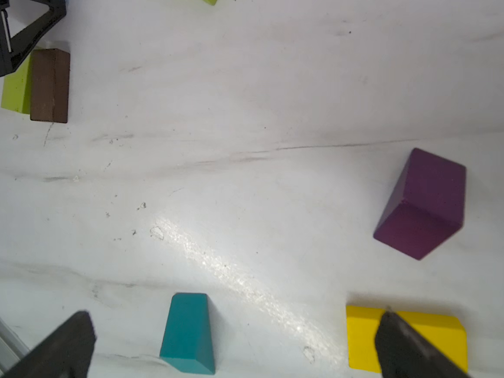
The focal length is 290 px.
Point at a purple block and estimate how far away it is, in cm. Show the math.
Position in the image: (423, 214)
Edges: (407, 254), (449, 160)
Span in pixels = sqrt((449 - 407)^2 + (254 - 160)^2) = 103 px
Actual span: about 5.7 cm
Depth = focal length * actual span / span in pixels = 290 * 5.7 / 103 = 16.0 cm
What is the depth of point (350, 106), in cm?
18.7
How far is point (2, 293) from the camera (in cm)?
30.3
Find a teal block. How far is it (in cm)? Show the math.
Position in the image: (186, 352)
Edges: (164, 333), (210, 333)
Span in pixels = 210 - 164 = 46 px
Actual span: about 3.3 cm
Depth = focal length * actual span / span in pixels = 290 * 3.3 / 46 = 20.8 cm
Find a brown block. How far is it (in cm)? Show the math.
Position in the image: (50, 60)
Edges: (31, 85), (68, 86)
Span in pixels = sqrt((68 - 31)^2 + (86 - 85)^2) = 37 px
Actual span: about 3.2 cm
Depth = focal length * actual span / span in pixels = 290 * 3.2 / 37 = 25.1 cm
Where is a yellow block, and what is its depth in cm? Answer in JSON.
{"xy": [440, 328], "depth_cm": 16.0}
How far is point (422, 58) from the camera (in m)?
0.174
